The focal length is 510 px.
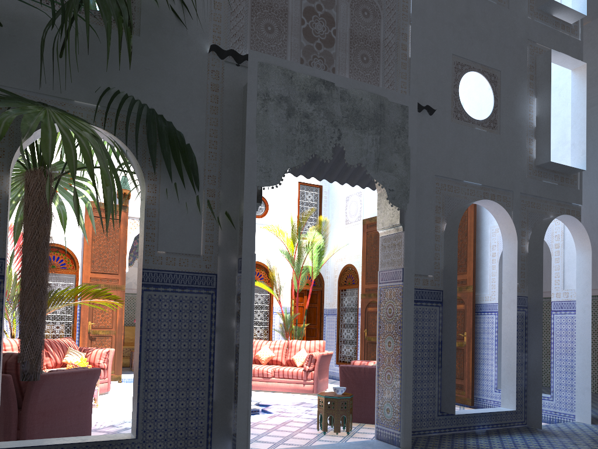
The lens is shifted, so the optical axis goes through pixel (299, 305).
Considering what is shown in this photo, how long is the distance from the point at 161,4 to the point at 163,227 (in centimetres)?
132

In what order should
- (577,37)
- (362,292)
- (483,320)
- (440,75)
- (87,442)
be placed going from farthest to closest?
1. (362,292)
2. (483,320)
3. (577,37)
4. (440,75)
5. (87,442)

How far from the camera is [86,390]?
3640 mm

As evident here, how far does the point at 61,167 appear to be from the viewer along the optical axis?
3680 mm

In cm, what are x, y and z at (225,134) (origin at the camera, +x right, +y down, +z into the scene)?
(-46, -107, 320)

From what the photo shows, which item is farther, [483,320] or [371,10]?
[483,320]

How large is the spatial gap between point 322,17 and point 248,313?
2.17m

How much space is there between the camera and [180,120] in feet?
10.0

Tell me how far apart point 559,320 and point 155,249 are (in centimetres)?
389

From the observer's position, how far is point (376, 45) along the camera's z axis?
3.73m

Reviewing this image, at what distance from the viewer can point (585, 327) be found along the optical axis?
4.61 meters

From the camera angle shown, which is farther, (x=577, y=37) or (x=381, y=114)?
(x=577, y=37)

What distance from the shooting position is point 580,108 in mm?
4650

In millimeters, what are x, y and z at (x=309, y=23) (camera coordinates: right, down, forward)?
(73, -1918, 3479)

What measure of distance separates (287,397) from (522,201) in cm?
352

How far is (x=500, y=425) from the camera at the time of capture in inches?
166

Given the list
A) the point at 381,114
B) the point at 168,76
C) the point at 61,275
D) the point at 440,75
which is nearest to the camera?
the point at 168,76

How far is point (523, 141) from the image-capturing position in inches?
174

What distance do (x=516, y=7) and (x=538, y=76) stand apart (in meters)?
0.60

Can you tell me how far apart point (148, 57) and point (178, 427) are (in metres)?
2.17

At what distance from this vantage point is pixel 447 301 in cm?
392

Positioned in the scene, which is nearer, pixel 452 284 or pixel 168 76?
pixel 168 76

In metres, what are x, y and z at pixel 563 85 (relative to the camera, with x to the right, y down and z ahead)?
(2.58, -2.15, 5.00)
